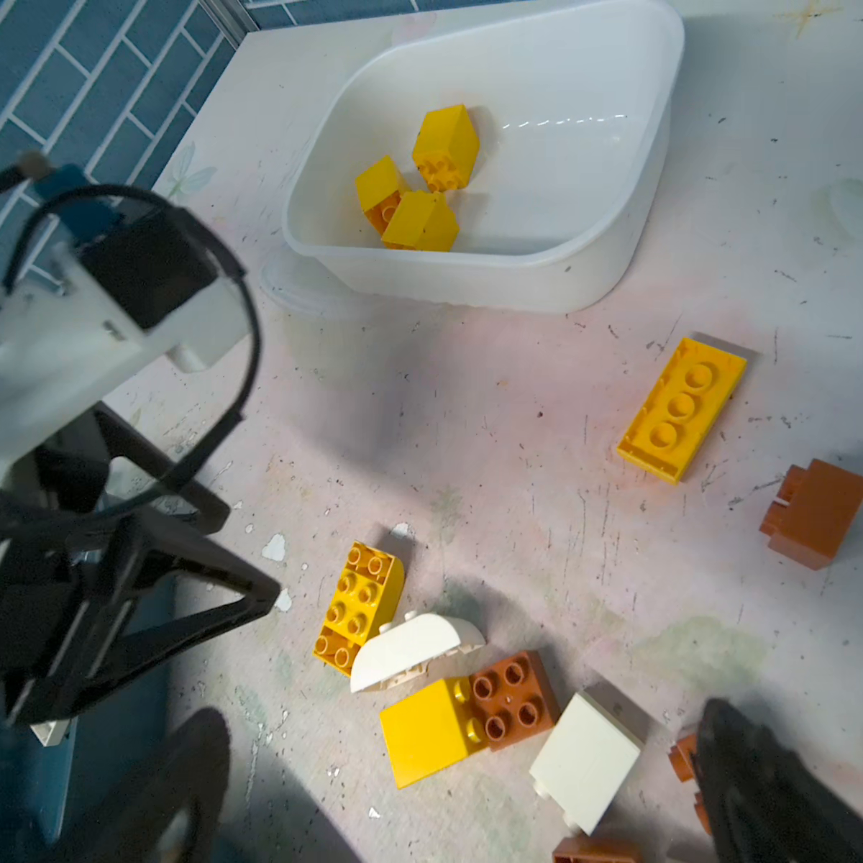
From the camera's perspective, should a hand pushing the yellow lego at x=674, y=421 sideways toward the gripper start on its left or right side?
Answer: Right
To get rid of the yellow lego at x=674, y=421 with a single half-width crop, which side should I cut away, right or left?
Answer: Right
Assuming x increases rightward, does the white container at x=564, y=79 have a smaller x-coordinate than the image's centre pixel?
Answer: No
